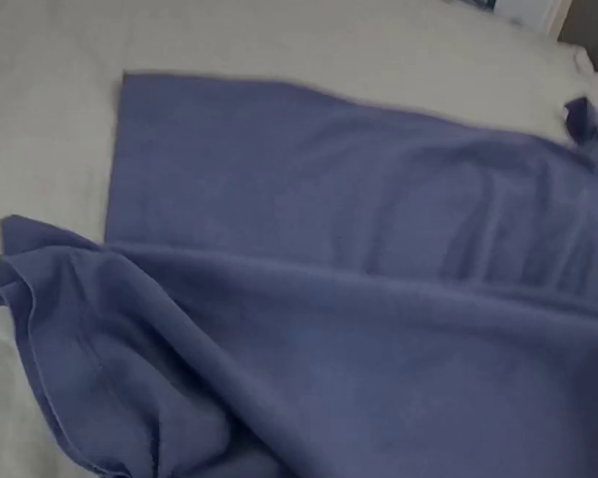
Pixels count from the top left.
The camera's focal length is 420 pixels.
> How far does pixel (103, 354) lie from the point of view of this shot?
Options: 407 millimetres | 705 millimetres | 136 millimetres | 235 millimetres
136 millimetres
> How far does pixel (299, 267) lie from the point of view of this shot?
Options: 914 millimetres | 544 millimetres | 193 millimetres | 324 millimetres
193 millimetres
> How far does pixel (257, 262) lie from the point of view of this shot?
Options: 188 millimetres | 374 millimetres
188 millimetres
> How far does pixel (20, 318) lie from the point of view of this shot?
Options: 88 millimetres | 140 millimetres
140 millimetres
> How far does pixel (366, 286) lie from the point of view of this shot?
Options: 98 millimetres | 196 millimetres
196 millimetres
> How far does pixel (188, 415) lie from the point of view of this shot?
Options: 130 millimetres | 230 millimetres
130 millimetres
